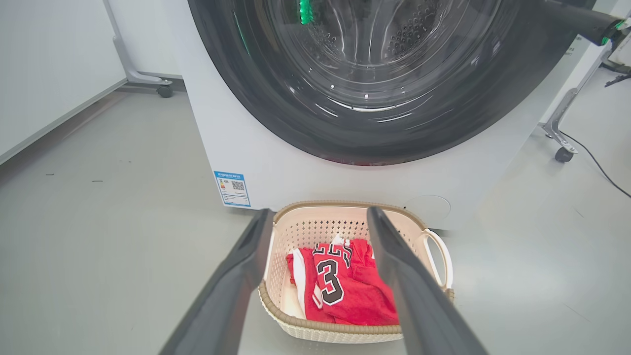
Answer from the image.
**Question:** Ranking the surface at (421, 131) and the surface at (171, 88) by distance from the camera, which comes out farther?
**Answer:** the surface at (171, 88)

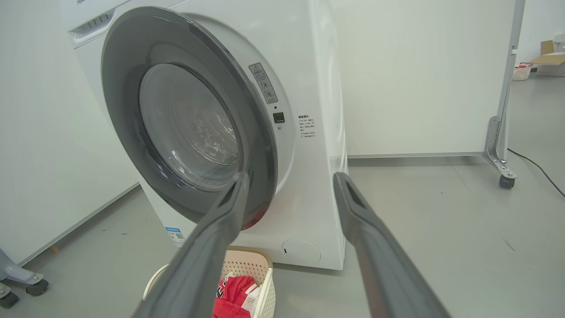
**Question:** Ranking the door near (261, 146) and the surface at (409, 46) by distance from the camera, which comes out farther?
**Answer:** the surface at (409, 46)

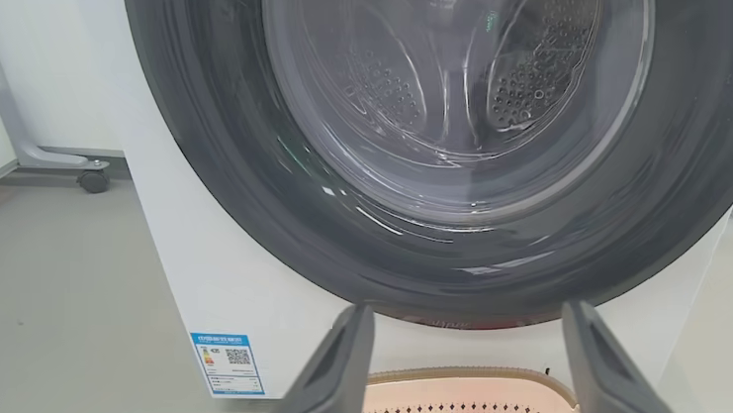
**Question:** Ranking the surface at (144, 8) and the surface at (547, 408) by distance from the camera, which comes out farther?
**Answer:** the surface at (547, 408)

